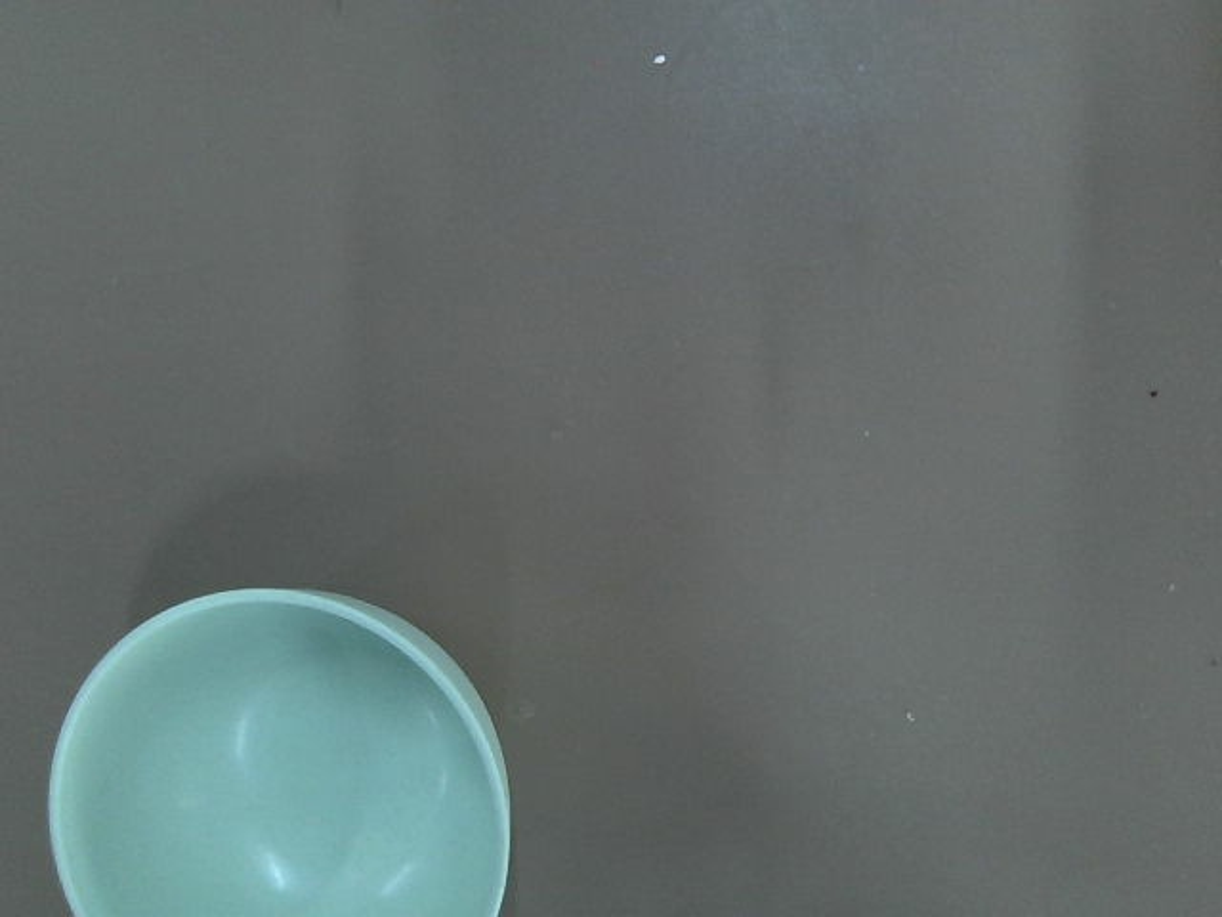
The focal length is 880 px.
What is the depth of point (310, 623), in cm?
28.9
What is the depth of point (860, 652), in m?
0.283
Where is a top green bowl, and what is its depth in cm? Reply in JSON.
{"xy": [273, 753], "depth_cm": 30.3}
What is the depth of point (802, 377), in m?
0.279
